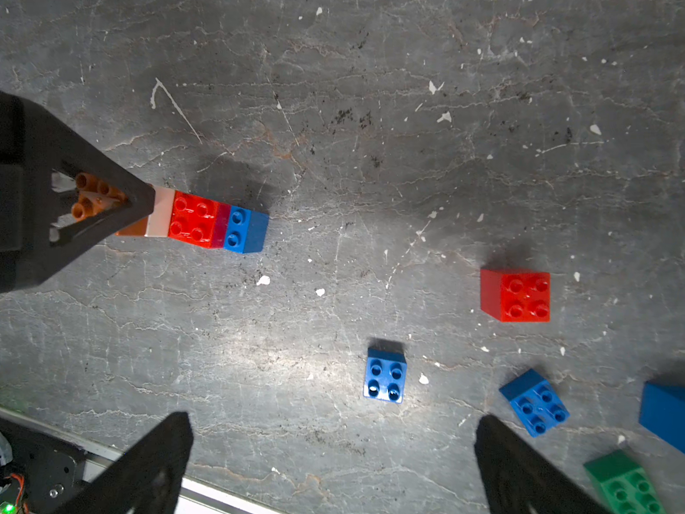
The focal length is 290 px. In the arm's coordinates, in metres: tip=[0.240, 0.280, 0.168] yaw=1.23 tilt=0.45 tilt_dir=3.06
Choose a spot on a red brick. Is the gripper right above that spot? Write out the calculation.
Red brick: pixel (515, 295)
Where the gripper would land: (362, 318)
Error right in the picture ≈ 0.106 m
Error up in the picture ≈ 0.026 m
Picture right, in the arm's axes = (cos(yaw), sin(yaw)) = (cos(1.23), sin(1.23)) = (0.334, 0.942)
Picture up, in the arm's axes = (-sin(yaw), cos(yaw)) = (-0.942, 0.334)
Move = error right × picture right + error up × picture up = 0.106 × (0.334, 0.942) + 0.026 × (-0.942, 0.334) = (0.011, 0.109) m
Target = tip + move = (0.240, 0.280) + (0.011, 0.109) = (0.251, 0.389) m
Length of the move = √(0.011² + 0.109²) = 0.110 m
Lined up (within 0.02 m)? 0.110 ≥ 0.02, so no
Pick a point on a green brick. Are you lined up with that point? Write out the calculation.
Green brick: pixel (625, 490)
Where the gripper would land: (362, 318)
Error right in the picture ≈ 0.197 m
Error up in the picture ≈ -0.110 m
Picture right, in the arm's axes = (cos(yaw), sin(yaw)) = (cos(1.23), sin(1.23)) = (0.334, 0.942)
Picture up, in the arm's axes = (-sin(yaw), cos(yaw)) = (-0.942, 0.334)
Move = error right × picture right + error up × picture up = 0.197 × (0.334, 0.942) + (-0.110) × (-0.942, 0.334) = (0.169, 0.149) m
Target = tip + move = (0.240, 0.280) + (0.169, 0.149) = (0.409, 0.429) m
Length of the move = √(0.169² + 0.149²) = 0.225 m
Lined up (within 0.02 m)? 0.225 ≥ 0.02, so no
